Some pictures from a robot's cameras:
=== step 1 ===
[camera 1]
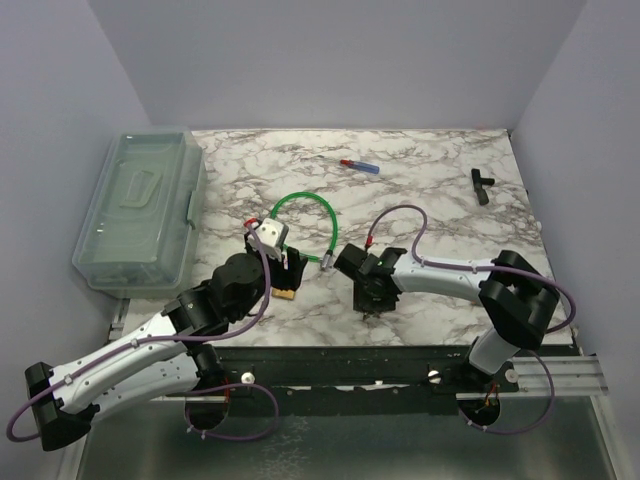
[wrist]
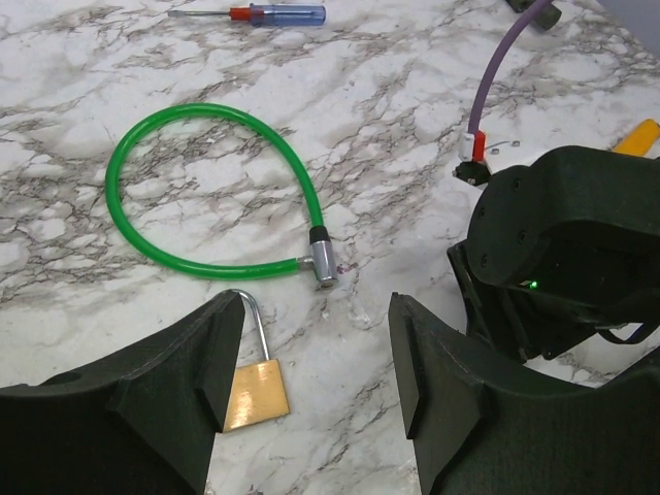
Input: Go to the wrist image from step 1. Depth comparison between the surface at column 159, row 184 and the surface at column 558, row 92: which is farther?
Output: The surface at column 558, row 92.
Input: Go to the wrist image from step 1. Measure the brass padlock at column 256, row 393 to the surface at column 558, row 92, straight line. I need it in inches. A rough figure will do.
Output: 21 inches.
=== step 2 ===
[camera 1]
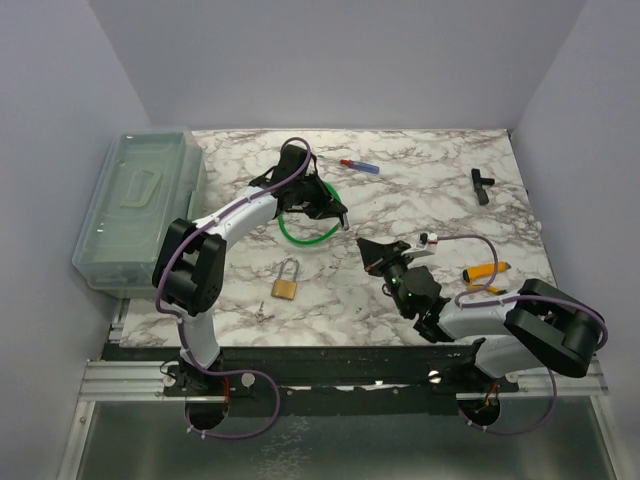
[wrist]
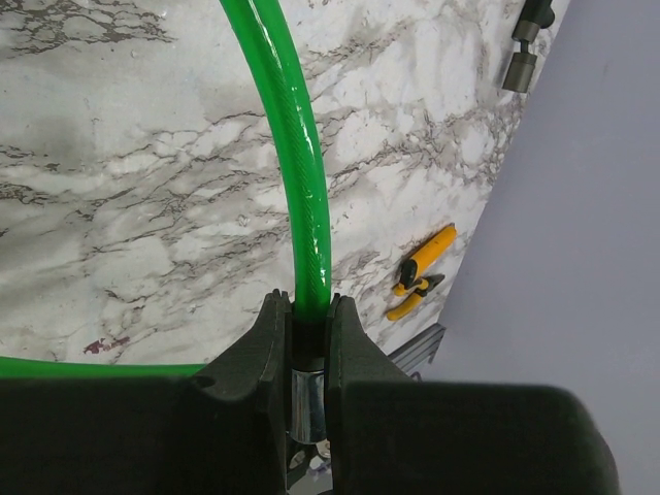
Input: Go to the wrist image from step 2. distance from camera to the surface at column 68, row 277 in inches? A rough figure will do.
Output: 8 inches.
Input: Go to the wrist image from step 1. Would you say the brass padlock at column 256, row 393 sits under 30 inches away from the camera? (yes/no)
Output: Yes.
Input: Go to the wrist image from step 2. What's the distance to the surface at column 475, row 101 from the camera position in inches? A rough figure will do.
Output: 18 inches.
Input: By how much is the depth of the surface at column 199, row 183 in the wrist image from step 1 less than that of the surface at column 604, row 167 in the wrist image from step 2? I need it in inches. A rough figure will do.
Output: 6 inches.
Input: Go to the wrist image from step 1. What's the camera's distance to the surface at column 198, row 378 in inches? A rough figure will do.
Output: 4 inches.
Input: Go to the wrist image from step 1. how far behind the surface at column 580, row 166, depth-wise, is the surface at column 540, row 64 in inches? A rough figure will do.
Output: 15 inches.
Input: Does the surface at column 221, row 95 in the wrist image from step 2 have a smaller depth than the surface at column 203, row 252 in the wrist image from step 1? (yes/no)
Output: Yes.
